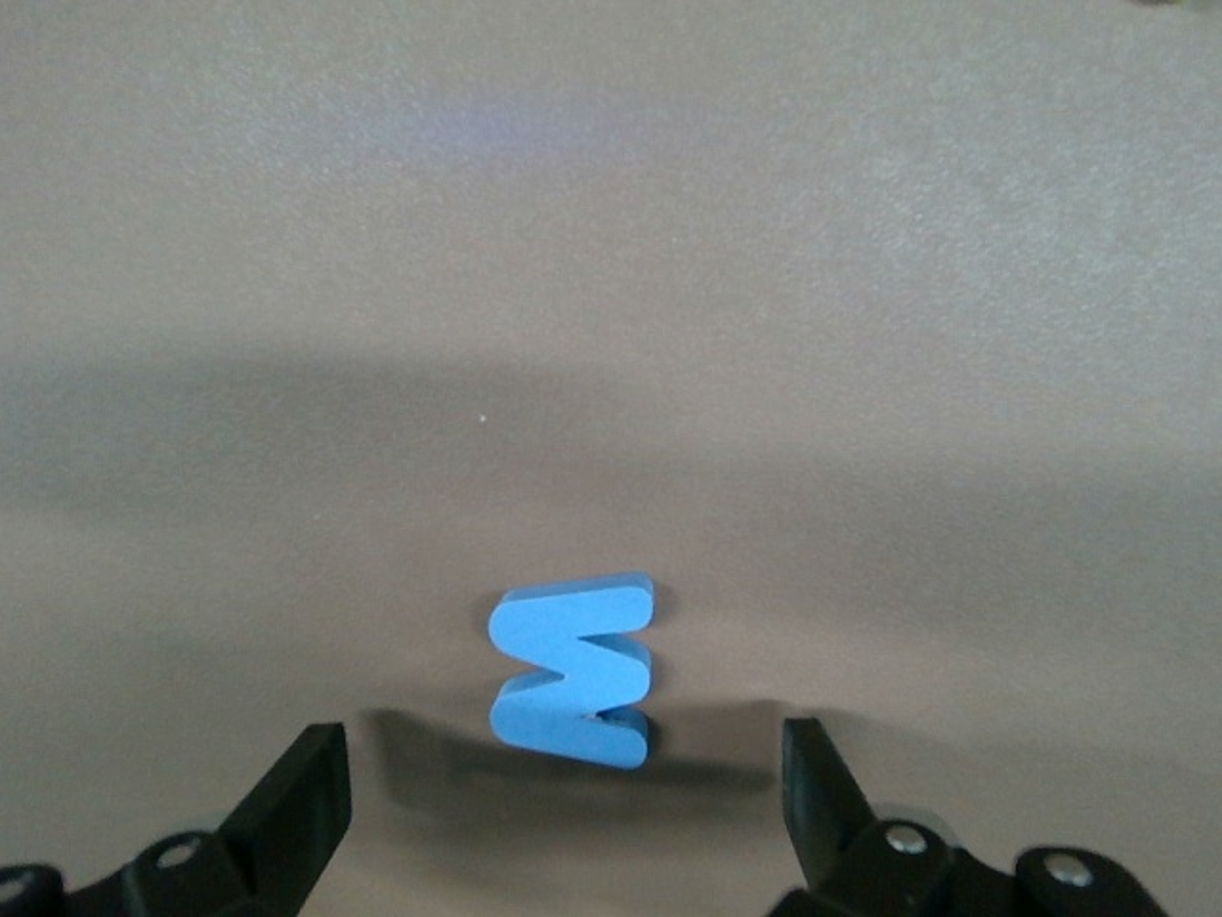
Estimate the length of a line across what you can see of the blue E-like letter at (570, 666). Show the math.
Actual size ≈ 3.5 cm
Edges: (570, 583), (570, 757)
Size in the image = 757 − 583 = 174 px
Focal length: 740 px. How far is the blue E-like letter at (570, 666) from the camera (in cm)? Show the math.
Distance from the camera = focal length × actual size / size in the image = 740 × 3.5 / 174 = 14.9 cm
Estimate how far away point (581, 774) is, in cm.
15.5
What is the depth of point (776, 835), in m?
0.15
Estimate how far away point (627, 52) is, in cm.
12.9
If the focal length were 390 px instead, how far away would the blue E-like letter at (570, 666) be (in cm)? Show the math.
Distance from the camera = focal length × actual size / size in the image = 390 × 3.5 / 174 = 7.8 cm
